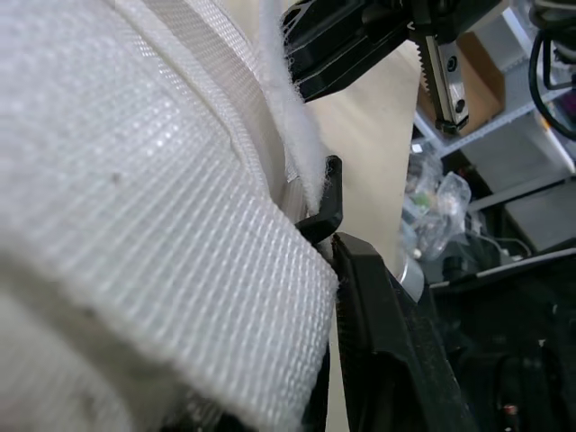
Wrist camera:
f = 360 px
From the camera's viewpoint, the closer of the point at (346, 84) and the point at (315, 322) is the point at (315, 322).
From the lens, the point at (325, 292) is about 6.7 cm away.
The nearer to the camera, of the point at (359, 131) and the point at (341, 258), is the point at (341, 258).
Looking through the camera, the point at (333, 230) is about 8.1 cm away.
